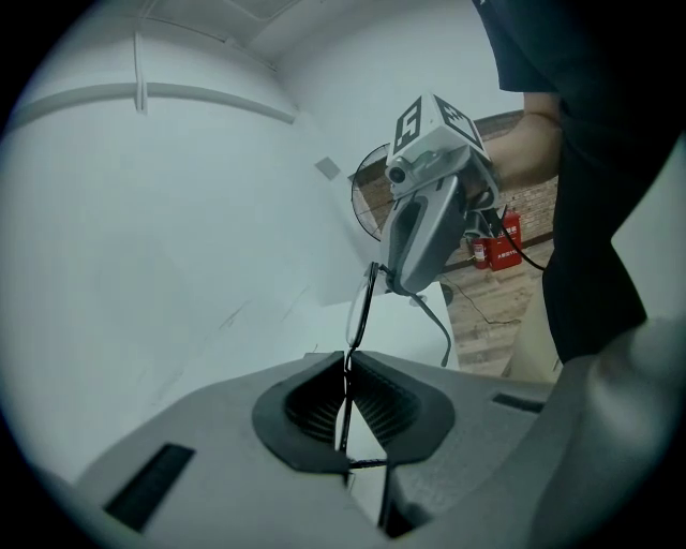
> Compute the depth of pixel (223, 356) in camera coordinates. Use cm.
Around 41.0 cm
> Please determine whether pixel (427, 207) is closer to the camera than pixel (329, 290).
Yes
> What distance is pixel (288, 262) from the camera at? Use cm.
Around 77.3 cm
